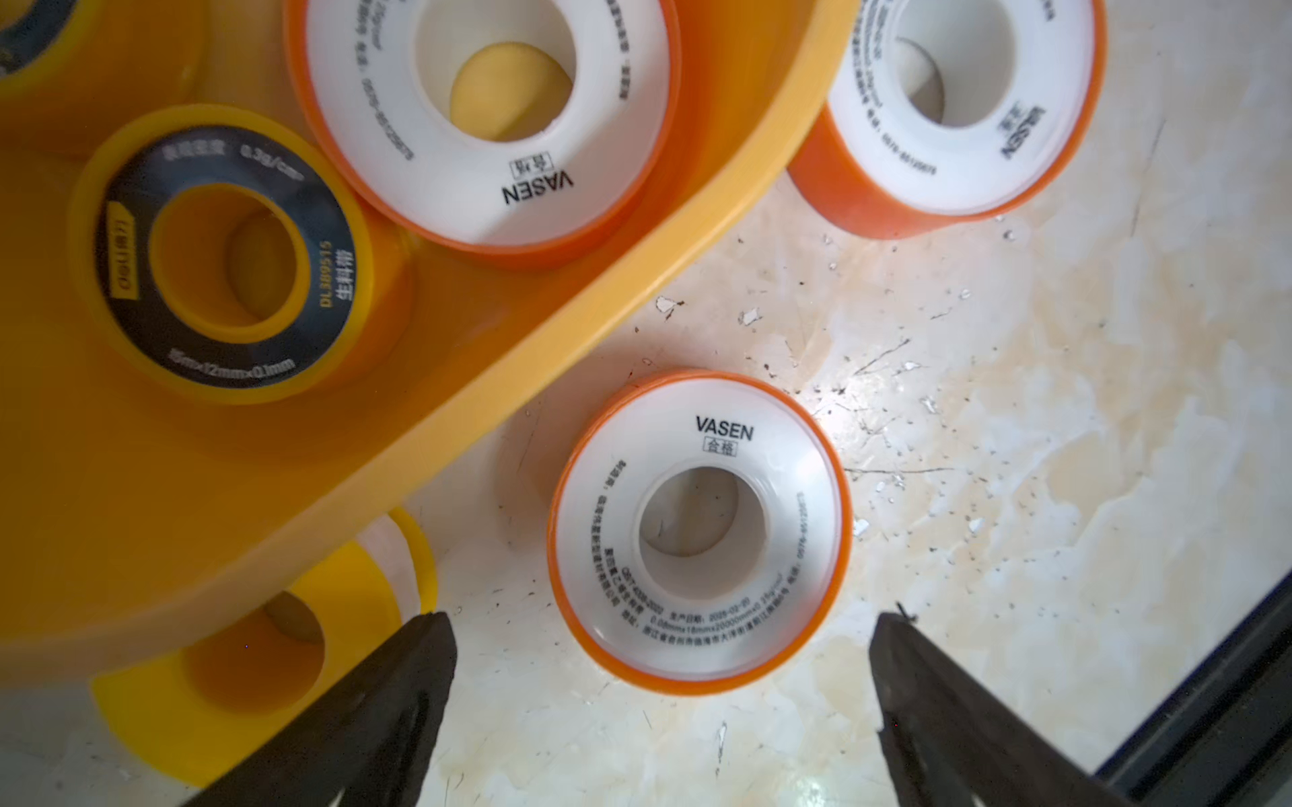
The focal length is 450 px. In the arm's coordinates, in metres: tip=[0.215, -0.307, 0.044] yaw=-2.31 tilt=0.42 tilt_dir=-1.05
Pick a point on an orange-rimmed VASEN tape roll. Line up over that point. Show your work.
Orange-rimmed VASEN tape roll: at (702, 506)
Going straight down, the gripper lands at: (644, 622)
Error right in the image: about 0.020 m
Error up in the image: about 0.018 m
Image right, in the arm's axes = (cos(yaw), sin(yaw)) = (cos(-2.31), sin(-2.31)) = (-0.674, -0.739)
Image up, in the arm's axes = (-sin(yaw), cos(yaw)) = (0.739, -0.674)
Move = error right * image right + error up * image up = 0.020 * (-0.674, -0.739) + 0.018 * (0.739, -0.674) = (0.000, -0.027) m
New position = tip + move = (0.215, -0.307) + (0.000, -0.027) = (0.215, -0.334) m
Distance to move = sqrt(0.000^2 + (-0.027)^2) = 0.027 m
Already lined up (within 0.02 m)? 0.027 >= 0.02, so no
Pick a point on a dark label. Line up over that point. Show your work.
Dark label: at (204, 155)
Going straight down, the gripper lands at: (644, 622)
Error right in the image: about -0.083 m
Error up in the image: about 0.093 m
Image right, in the arm's axes = (cos(yaw), sin(yaw)) = (cos(-2.31), sin(-2.31)) = (-0.674, -0.739)
Image up, in the arm's axes = (-sin(yaw), cos(yaw)) = (0.739, -0.674)
Move = error right * image right + error up * image up = -0.083 * (-0.674, -0.739) + 0.093 * (0.739, -0.674) = (0.125, -0.001) m
New position = tip + move = (0.215, -0.307) + (0.125, -0.001) = (0.340, -0.308) m
Distance to move = sqrt(0.125^2 + (-0.001)^2) = 0.125 m
Already lined up (within 0.02 m)? 0.125 >= 0.02, so no
